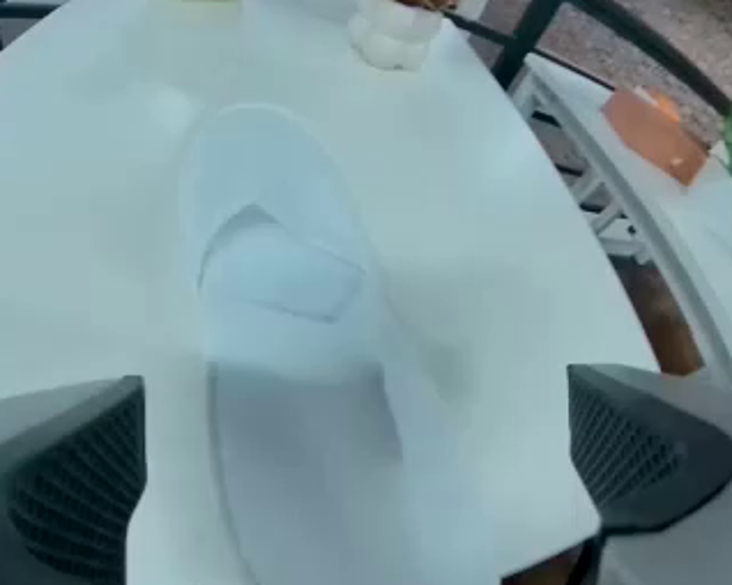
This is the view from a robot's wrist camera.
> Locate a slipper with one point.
[300, 408]
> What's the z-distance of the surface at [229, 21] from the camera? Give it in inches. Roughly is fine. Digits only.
12
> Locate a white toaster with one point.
Not in the image
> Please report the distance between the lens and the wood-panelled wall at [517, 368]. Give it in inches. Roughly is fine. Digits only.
Can't see any wood-panelled wall
